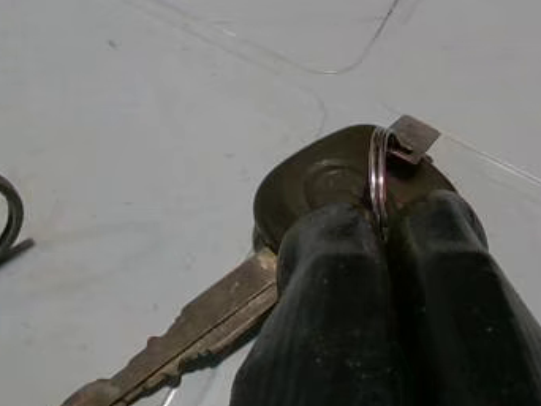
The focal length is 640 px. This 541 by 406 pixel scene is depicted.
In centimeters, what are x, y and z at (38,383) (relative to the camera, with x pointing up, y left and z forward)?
(-2.8, 3.6, 10.5)

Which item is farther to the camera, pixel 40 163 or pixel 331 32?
pixel 331 32

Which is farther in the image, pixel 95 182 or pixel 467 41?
pixel 467 41

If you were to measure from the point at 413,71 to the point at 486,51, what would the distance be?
0.79 inches

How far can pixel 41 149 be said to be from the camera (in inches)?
5.27

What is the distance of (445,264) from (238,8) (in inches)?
4.10

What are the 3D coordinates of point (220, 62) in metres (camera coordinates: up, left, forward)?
(0.032, 0.011, 0.148)

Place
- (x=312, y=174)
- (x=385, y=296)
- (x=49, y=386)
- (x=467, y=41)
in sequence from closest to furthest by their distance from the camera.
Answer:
(x=385, y=296), (x=49, y=386), (x=312, y=174), (x=467, y=41)

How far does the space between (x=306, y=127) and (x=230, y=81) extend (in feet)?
0.072

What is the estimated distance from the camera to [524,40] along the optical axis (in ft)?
0.494

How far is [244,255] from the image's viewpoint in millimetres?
117

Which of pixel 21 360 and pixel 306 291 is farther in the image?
pixel 21 360

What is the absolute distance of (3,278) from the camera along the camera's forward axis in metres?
0.117

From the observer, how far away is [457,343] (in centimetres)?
6.4

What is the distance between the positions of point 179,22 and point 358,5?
44 mm

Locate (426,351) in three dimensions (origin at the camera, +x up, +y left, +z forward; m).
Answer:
(-0.016, -0.016, 0.066)

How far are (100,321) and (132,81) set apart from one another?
58mm

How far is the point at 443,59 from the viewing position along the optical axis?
0.482 ft

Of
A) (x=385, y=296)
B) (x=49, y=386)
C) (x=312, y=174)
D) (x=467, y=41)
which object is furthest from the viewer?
(x=467, y=41)

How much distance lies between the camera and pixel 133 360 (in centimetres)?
10.6

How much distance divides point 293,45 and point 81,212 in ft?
0.204

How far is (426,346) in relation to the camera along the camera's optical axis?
67 millimetres

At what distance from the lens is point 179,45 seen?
152 mm
